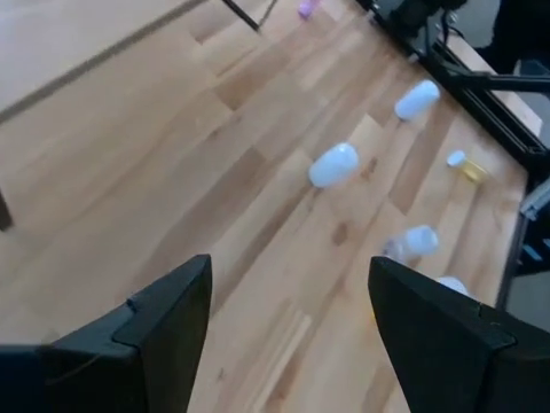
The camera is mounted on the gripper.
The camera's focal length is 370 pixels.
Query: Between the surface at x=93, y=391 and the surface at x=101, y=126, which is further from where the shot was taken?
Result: surface at x=101, y=126
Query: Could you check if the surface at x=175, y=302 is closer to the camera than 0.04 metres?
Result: no
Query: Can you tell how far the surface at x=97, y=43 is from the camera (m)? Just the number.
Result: 0.239
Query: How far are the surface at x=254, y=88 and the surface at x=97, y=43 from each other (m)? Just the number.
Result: 0.264
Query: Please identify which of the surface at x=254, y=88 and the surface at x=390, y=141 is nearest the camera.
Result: surface at x=254, y=88
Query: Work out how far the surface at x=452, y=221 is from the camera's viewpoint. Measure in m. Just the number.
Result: 0.563
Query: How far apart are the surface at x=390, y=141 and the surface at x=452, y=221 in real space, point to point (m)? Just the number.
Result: 0.152
